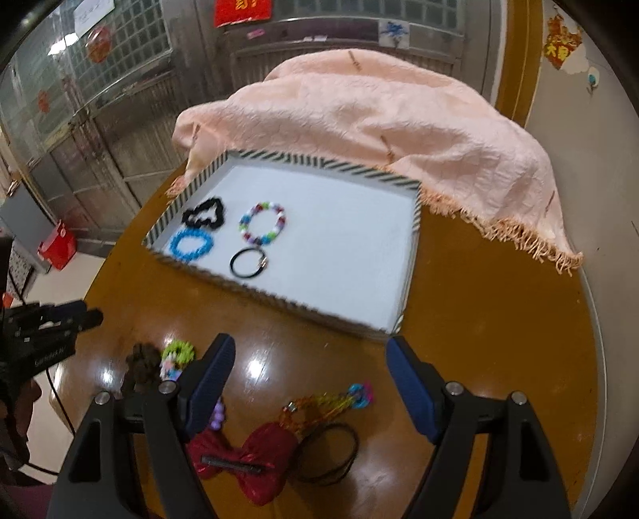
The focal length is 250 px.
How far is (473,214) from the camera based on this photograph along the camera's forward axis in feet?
1.014

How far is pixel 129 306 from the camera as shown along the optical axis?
267mm

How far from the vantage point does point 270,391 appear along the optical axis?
206 millimetres

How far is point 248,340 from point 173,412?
177 millimetres

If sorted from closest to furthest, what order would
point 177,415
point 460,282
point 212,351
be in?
point 177,415 → point 212,351 → point 460,282

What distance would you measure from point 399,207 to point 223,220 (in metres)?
0.248

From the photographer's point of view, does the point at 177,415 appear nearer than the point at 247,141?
Yes

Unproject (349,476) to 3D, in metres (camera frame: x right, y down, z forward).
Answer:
(0.035, 0.177, 0.156)

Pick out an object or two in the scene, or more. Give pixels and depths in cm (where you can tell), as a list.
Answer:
- striped-rim tray (280,296): 21.8 cm
- peach fringed scarf (360,120): 35.2 cm
- red bow (256,459): 15.8 cm
- orange chain (320,407)

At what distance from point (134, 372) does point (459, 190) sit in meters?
0.502

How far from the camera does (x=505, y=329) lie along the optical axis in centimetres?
21.3

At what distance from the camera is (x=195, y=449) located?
156mm

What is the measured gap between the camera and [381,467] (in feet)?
0.517

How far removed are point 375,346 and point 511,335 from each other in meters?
0.175

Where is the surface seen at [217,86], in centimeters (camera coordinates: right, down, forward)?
(-28.6, -58.0, 55.5)

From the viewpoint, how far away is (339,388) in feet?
0.671

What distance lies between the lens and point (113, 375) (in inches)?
8.37

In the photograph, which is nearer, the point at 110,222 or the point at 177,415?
the point at 177,415
